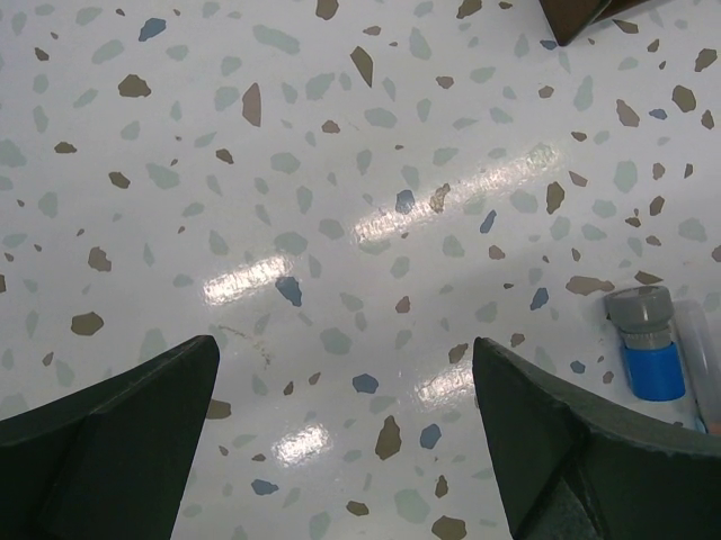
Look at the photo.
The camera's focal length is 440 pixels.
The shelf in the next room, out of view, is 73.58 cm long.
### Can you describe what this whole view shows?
Two dark gripper fingers reach in from the bottom corners over a glossy white speckled surface with brown, blue and pale green flecks. At the right edge are a small vial with a grey cap and a blue band and a clear item beside it, while part of a brown object shows at the top right. Bright light reflections shine on the mostly empty middle.

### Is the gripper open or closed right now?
It's open.

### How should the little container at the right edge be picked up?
Grip it gently around its sides, taking care not to knock the clear item right beside it.

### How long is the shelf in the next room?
The shelf in the next room is 73.58 cm long.

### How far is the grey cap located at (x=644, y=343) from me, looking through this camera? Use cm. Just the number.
25.9

